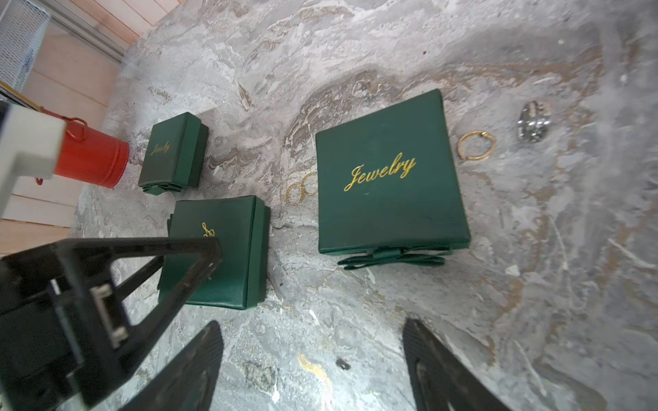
- In a top-bottom mirrored copy of this photo, which side shows the marble near [540, 304], right or left?
= right
- To hold on to the marble near [540, 304] with a single half-width crop, which side should I cut away, left or right?
= left
- Is the smaller green box near [179, 136] more or less of a hazard to an arm working on the left side of the view than to one on the right?
= more
